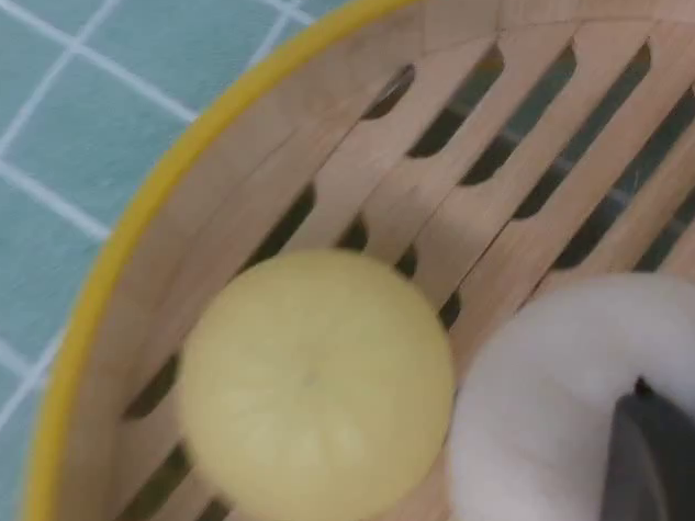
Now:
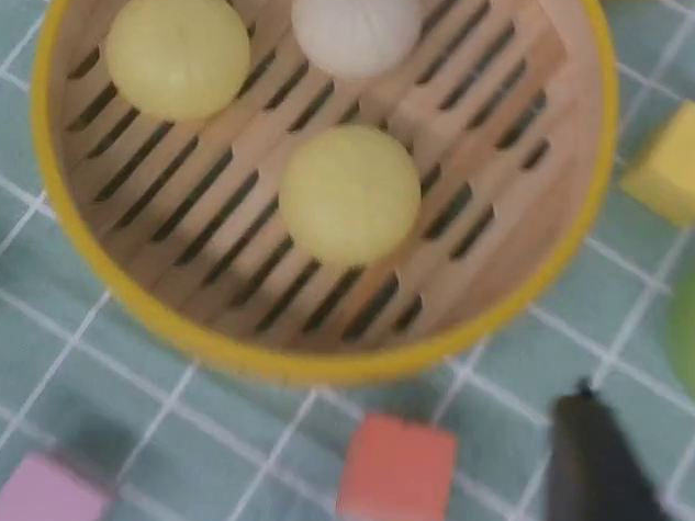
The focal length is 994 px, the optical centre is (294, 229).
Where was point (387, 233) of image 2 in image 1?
out of view
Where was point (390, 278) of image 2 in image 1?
out of view
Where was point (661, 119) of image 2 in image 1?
out of view
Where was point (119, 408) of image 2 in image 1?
out of view
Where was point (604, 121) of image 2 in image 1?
out of view
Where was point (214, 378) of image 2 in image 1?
out of view
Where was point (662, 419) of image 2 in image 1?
out of view
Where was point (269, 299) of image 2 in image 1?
out of view
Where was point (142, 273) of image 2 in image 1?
out of view
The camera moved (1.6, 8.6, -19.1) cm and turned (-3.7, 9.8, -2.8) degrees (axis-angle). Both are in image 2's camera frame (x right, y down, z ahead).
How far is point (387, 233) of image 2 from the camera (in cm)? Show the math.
Same point in image 1: out of view, so can't triangulate
Depth by eye ≈ 37.9 cm
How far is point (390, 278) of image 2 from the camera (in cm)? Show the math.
Same point in image 1: out of view, so can't triangulate
Depth by eye ≈ 40.3 cm
